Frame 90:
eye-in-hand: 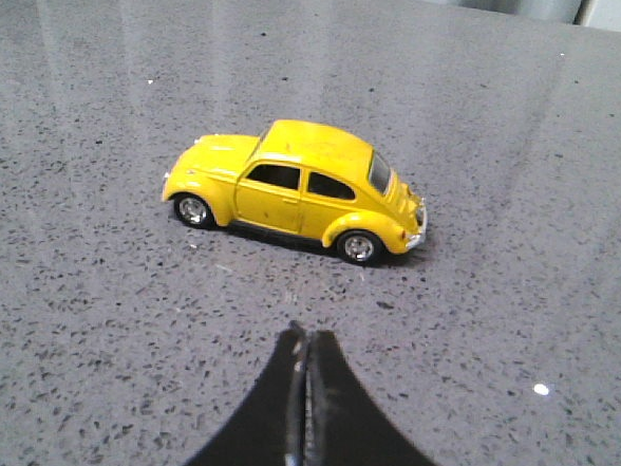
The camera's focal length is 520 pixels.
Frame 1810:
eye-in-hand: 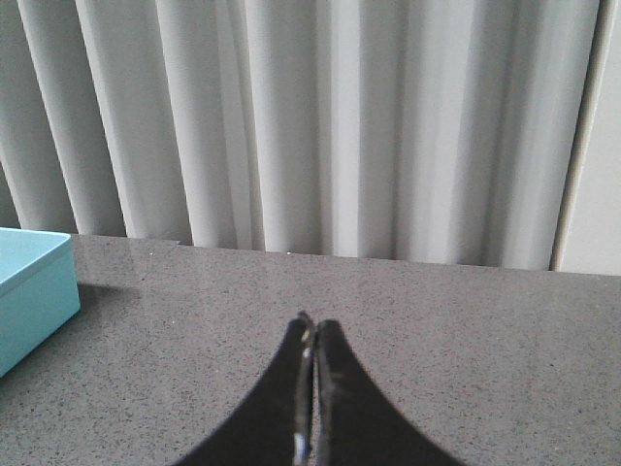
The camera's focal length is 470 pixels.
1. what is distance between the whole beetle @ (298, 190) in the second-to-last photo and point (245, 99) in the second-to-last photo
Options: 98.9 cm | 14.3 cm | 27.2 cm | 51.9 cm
14.3 cm
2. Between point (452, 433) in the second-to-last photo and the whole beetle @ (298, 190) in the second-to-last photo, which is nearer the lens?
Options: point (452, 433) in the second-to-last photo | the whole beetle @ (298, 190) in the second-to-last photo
point (452, 433) in the second-to-last photo
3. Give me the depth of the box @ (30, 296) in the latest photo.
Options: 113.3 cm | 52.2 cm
52.2 cm
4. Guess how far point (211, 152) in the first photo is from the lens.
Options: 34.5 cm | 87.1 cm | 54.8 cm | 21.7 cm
21.7 cm
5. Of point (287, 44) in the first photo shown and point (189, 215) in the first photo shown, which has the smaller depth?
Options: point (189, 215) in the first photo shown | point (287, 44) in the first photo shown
point (189, 215) in the first photo shown
